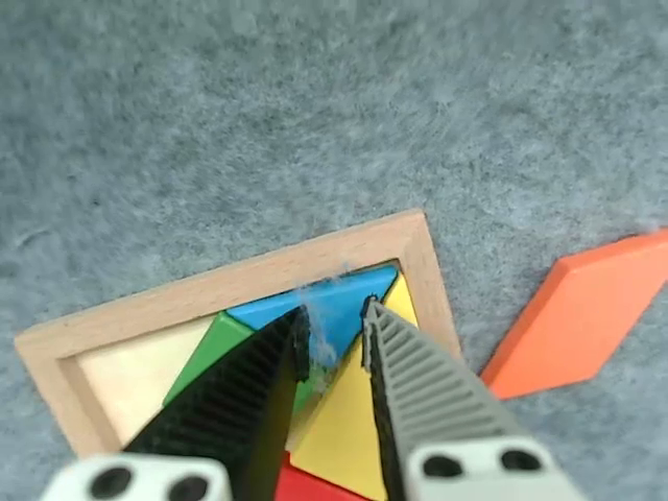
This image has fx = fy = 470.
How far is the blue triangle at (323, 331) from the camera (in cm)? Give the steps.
Physical size ≈ 2.4 cm
Endpoints: (310, 286), (333, 366)
Size in the image = √((333 - 310)² + (366 - 286)²) = 83 px
Distance from the camera = focal length · physical size / size in the image = 470 · 2.4 / 83 = 13.6 cm
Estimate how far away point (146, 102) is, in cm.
12.4
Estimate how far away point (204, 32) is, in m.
0.12
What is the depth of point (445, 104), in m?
0.12
